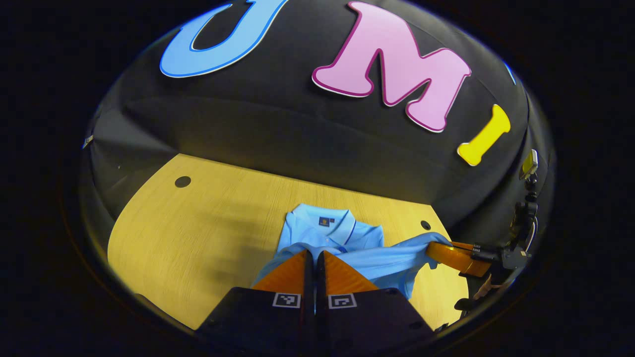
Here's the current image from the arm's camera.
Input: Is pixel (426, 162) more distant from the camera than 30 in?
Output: No.
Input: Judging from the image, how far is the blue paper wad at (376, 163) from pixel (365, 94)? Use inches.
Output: Not in frame.
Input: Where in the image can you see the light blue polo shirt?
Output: (347, 233)
